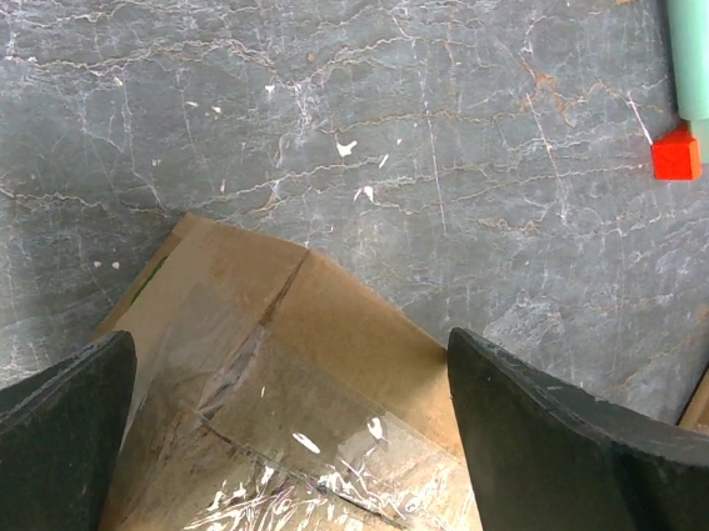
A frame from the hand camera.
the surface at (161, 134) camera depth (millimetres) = 214
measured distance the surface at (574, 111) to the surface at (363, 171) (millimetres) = 152
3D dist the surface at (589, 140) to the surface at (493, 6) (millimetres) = 108
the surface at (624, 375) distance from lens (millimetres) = 412
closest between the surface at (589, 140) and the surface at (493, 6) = surface at (493, 6)
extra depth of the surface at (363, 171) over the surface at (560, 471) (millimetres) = 178
